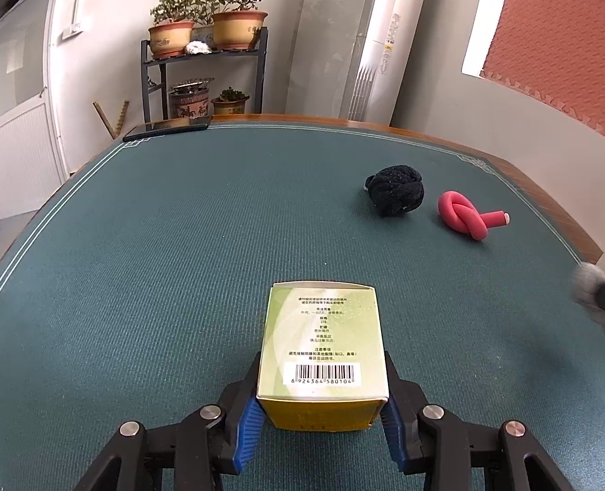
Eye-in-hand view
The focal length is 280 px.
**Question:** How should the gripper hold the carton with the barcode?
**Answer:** Gently by its sides, without crushing it.

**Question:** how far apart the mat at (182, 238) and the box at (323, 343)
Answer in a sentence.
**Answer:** I'd say 6.2 inches.

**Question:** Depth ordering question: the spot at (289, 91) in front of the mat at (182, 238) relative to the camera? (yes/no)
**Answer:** no

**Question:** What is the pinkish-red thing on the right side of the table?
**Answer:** It is a soft-looking pinkish-red strand tied in a knot.

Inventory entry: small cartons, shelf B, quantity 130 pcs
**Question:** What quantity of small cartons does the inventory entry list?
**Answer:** The entry lists 130 pcs of small cartons.

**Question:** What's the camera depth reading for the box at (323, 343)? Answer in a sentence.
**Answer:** Its depth is about 3.7 inches.

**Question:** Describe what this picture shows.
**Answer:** A gripper holds a small printed carton over a green-covered table with a dark bundle and a reddish knotted object on it, and potted plants stand on a rack behind.

